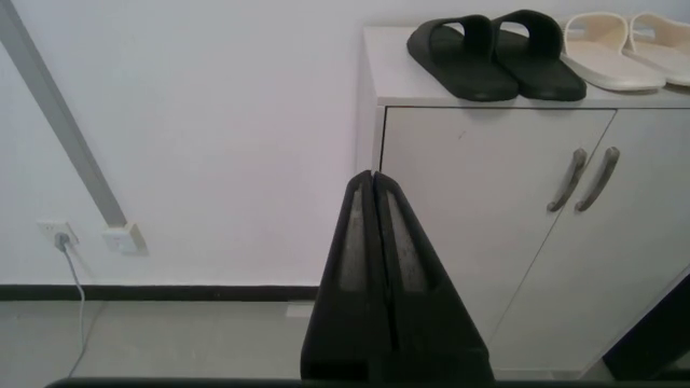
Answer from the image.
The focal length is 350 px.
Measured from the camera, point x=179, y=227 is 0.903 meters away.
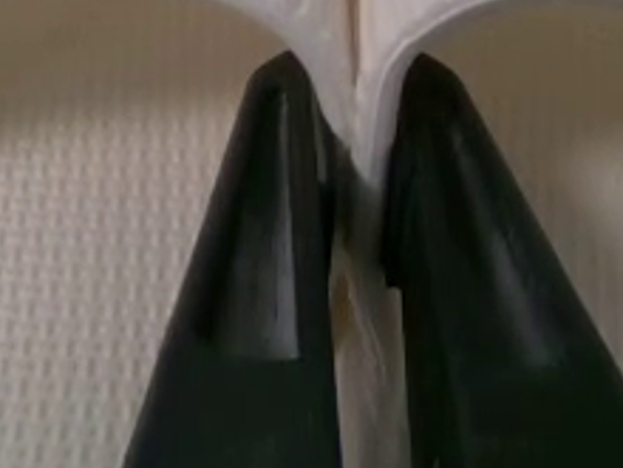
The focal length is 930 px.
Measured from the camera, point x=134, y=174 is 0.160 meters away.
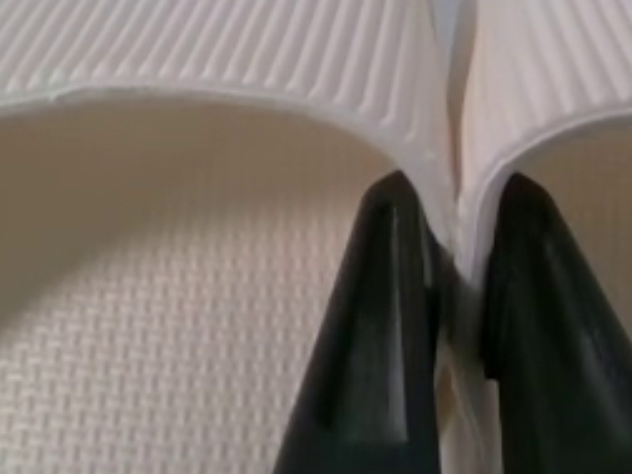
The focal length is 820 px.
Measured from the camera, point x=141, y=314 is 0.161 meters away.
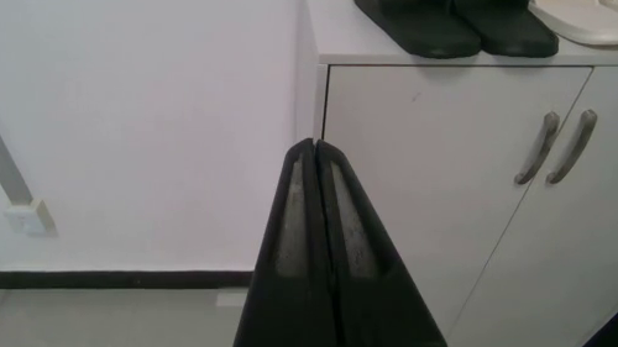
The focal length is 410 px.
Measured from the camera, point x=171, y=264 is 1.015 meters away.
